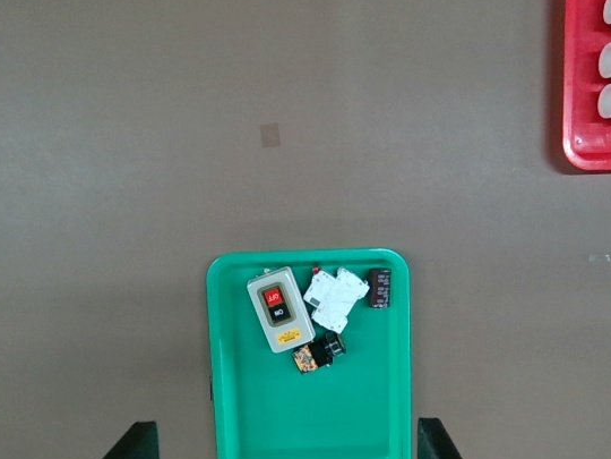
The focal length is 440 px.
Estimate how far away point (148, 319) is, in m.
0.603
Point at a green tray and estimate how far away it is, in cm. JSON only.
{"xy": [303, 439], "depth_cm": 62.3}
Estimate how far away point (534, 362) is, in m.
0.615
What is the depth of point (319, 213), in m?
0.587
